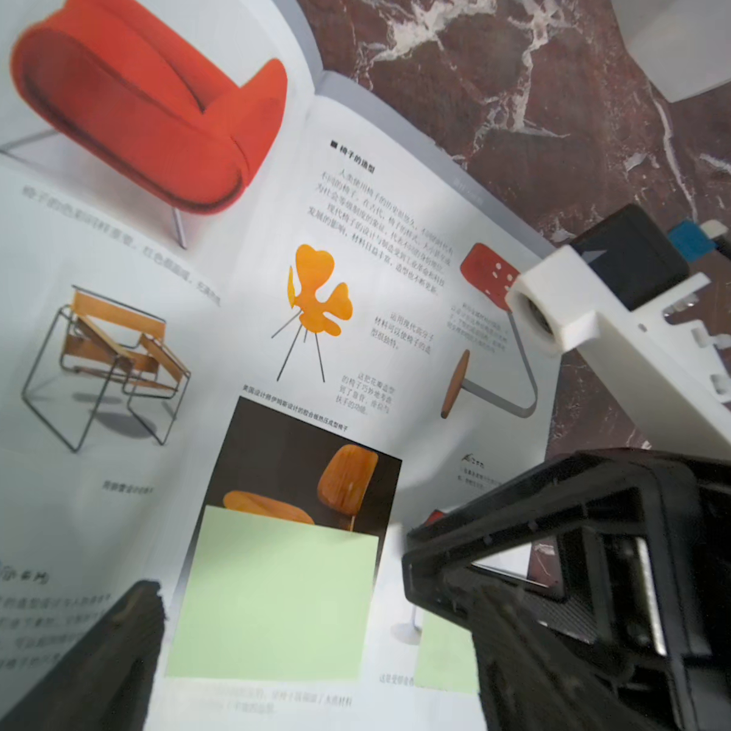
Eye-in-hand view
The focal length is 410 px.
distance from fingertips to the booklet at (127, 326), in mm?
88mm
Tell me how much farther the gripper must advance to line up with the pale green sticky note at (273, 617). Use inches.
1.3in
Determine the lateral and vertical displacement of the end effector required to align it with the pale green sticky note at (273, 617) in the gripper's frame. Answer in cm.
left by 1.5cm and down by 6.0cm
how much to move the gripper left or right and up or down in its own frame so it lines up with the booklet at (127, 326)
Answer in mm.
left by 57mm and up by 41mm
